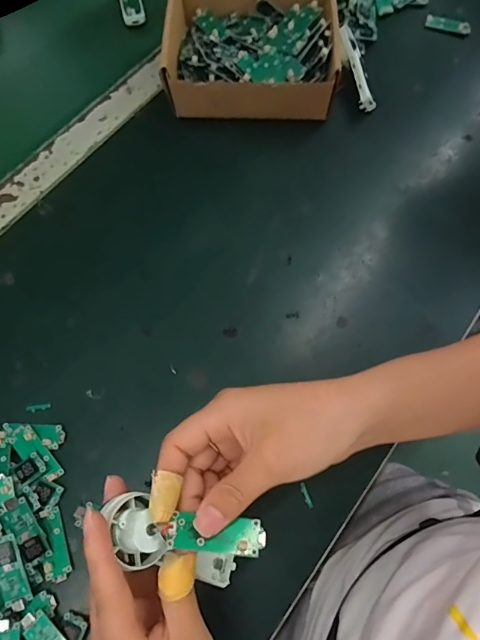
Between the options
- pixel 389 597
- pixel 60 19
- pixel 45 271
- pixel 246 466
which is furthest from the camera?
pixel 60 19

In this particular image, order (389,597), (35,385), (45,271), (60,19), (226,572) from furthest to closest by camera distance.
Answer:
1. (60,19)
2. (45,271)
3. (35,385)
4. (389,597)
5. (226,572)

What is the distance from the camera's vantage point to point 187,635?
0.693 feet

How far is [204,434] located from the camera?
224 mm

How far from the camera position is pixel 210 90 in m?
0.43

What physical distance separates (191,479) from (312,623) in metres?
0.25

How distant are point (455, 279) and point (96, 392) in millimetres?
445

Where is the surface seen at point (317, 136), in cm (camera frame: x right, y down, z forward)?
(8.7, -19.9, 48.3)

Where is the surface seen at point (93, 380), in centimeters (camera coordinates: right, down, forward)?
(-12.2, 5.3, 35.5)

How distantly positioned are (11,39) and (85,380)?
1.511 feet

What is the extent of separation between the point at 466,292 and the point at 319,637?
422 millimetres

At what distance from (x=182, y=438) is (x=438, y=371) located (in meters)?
0.17

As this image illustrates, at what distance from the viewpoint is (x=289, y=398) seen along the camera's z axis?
0.728ft

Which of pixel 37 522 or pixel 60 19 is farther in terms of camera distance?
pixel 60 19

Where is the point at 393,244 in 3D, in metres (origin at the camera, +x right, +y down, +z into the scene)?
(0.192, -0.091, 0.529)

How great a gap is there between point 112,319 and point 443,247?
0.41m

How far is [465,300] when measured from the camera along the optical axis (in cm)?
52.9

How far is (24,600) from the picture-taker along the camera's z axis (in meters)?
0.28

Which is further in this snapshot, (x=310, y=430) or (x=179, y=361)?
(x=179, y=361)

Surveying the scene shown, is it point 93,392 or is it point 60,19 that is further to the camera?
point 60,19

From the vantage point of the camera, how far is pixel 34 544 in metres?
0.29

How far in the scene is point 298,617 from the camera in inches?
14.87

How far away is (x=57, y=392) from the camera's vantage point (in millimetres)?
351
